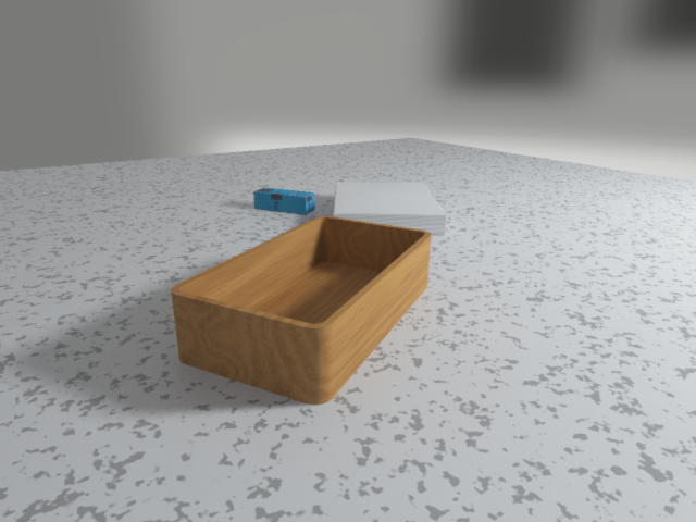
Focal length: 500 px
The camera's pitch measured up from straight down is 69 deg.
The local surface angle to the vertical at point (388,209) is 88 deg.
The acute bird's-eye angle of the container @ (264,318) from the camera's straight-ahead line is 26 deg.
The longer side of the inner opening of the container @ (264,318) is 6 inches.
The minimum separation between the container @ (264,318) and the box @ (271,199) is 5 inches.
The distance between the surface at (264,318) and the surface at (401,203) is 11 inches.
